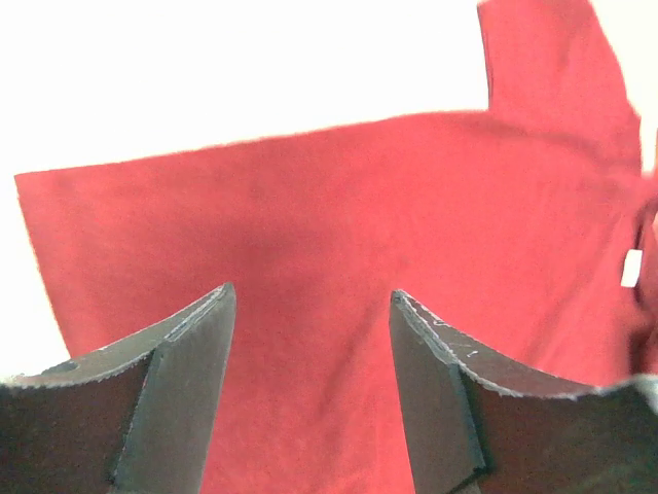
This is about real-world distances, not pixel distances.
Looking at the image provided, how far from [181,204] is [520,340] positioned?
1.124 ft

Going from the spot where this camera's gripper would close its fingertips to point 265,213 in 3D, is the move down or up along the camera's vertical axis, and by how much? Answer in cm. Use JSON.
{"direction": "up", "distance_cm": 4.2}

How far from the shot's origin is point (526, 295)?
399 millimetres

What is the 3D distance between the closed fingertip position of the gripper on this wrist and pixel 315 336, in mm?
157

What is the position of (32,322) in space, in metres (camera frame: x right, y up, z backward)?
(-0.164, -0.041, -0.222)

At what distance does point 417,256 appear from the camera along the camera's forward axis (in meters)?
0.335

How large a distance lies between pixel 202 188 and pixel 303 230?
0.075m

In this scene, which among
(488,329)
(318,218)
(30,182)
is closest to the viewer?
(30,182)

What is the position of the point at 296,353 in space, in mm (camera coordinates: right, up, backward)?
(-23, -76, -294)

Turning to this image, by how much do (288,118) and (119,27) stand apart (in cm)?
11.1

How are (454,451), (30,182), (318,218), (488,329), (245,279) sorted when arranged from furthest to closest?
(488,329) → (318,218) → (245,279) → (30,182) → (454,451)

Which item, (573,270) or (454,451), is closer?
(454,451)

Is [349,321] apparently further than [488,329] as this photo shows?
No

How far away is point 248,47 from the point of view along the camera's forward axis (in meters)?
0.262

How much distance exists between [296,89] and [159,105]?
9.1 cm

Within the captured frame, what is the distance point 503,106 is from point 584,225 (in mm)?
171

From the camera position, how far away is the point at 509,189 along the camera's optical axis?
1.235 feet

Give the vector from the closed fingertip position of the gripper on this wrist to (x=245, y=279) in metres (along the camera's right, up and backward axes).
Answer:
(-0.050, -0.002, -0.123)

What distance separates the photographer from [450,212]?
34.7 centimetres

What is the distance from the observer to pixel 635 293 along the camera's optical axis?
0.487 m

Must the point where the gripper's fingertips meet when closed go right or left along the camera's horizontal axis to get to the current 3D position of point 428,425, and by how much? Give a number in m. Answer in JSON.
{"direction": "right", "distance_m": 0.030}

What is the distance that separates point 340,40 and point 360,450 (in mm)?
316

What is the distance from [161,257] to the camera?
0.815 feet

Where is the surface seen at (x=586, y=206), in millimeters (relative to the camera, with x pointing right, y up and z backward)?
(280, 47, -431)

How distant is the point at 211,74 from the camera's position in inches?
9.94

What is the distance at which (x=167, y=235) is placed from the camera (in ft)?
0.816

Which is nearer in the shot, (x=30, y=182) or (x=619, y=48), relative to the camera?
(x=30, y=182)
